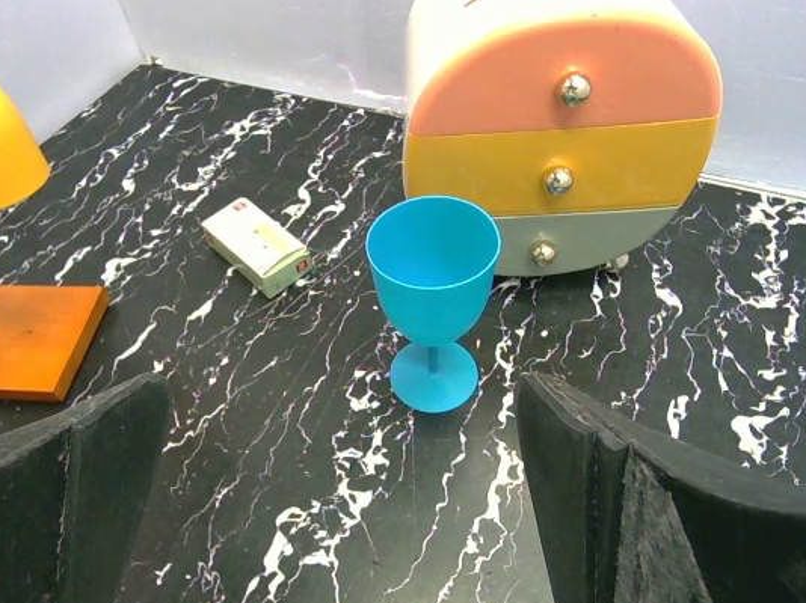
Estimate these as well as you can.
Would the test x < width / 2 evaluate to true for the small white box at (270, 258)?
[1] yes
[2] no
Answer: 1
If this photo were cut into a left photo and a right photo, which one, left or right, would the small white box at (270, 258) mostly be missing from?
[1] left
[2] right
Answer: 2
